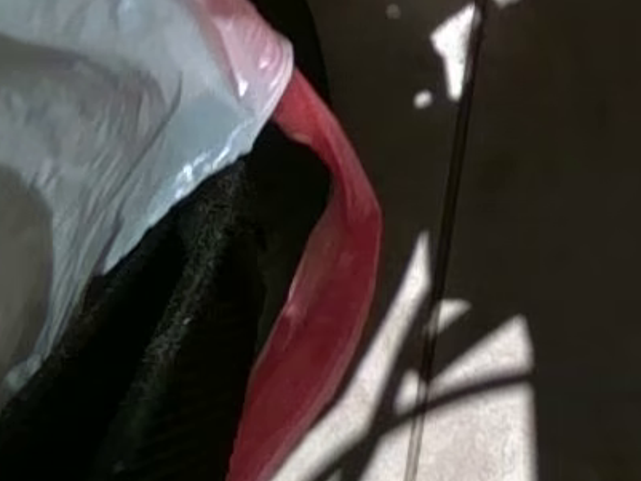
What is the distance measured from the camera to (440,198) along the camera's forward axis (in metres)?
0.286

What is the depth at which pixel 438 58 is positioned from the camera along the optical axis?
27.8 cm

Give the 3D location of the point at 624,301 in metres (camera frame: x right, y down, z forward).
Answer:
(0.083, 0.017, 0.278)

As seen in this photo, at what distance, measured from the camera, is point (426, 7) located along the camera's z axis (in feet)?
0.904

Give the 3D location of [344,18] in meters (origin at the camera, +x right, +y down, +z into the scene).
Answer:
(0.007, -0.059, 0.283)

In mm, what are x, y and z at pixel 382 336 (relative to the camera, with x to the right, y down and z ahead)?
(18, 27, 302)

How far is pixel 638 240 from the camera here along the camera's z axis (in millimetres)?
273

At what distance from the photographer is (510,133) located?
0.277m

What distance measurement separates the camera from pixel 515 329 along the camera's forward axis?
28.9cm

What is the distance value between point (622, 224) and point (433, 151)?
0.182ft

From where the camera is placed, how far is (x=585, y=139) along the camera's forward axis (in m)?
0.271

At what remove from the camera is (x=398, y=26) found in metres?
0.279

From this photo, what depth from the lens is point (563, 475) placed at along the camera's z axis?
0.296 metres
